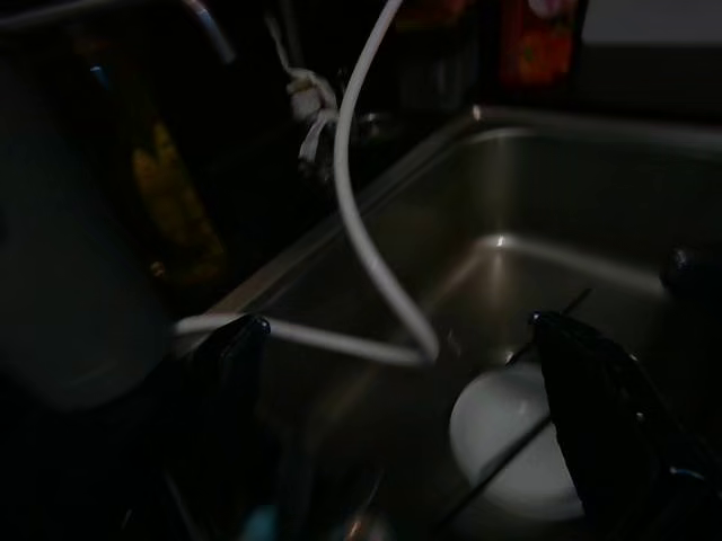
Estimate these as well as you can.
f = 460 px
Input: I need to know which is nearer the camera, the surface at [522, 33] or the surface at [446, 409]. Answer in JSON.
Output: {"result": "surface at [446, 409]"}
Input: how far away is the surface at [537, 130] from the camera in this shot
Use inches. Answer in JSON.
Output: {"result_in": 24.8}
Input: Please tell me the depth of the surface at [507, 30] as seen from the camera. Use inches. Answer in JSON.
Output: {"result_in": 25.3}
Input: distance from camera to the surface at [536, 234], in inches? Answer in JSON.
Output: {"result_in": 27.5}
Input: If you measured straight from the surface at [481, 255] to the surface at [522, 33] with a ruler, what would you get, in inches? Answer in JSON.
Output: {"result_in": 12.3}
